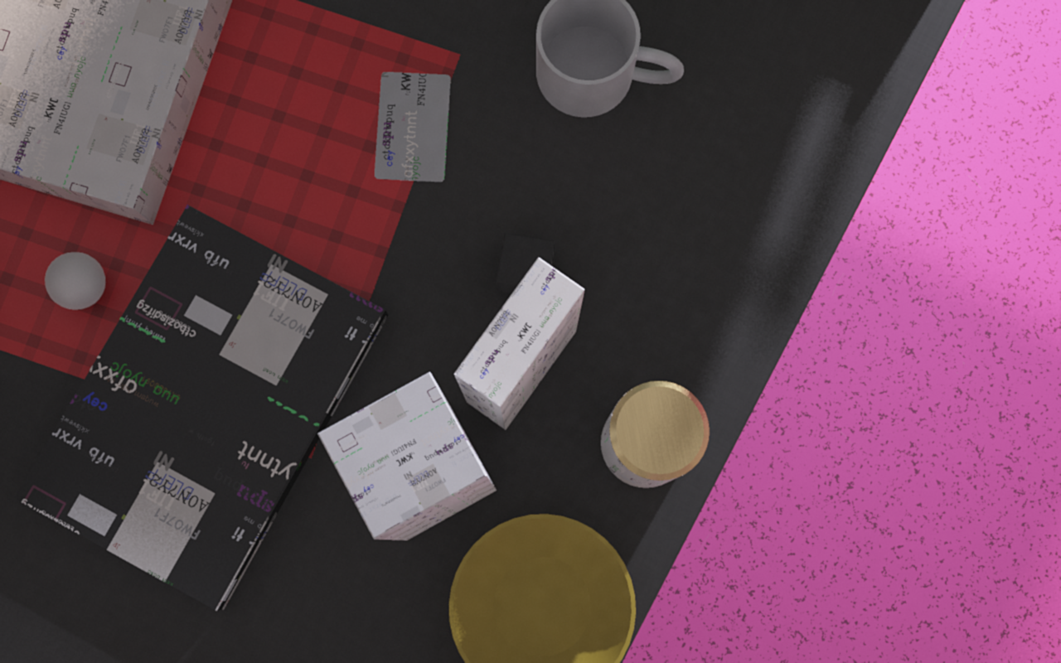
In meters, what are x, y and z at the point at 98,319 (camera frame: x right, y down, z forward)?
(-0.328, -0.009, 1.031)

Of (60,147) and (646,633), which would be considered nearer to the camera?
(60,147)

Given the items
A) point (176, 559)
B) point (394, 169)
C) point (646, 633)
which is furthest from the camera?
point (646, 633)

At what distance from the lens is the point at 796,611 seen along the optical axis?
64.12 inches

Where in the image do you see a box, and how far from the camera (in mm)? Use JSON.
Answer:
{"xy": [407, 461], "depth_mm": 799}

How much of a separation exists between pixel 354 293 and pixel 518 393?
174 mm

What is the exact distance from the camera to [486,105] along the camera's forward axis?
105.8cm

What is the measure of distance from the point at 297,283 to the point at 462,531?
0.221 meters

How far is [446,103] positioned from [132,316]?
0.288m

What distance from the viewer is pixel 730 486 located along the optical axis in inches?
65.02

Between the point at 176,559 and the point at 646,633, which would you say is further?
the point at 646,633

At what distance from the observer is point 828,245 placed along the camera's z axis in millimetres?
1040

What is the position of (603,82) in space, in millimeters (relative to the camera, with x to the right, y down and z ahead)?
(52, -180, 981)

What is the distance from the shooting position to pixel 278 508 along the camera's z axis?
1004 mm

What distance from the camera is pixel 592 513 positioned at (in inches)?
39.71

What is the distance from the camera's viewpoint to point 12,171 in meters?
0.996

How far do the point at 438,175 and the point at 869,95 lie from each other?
34.1cm

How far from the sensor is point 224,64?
1062 millimetres
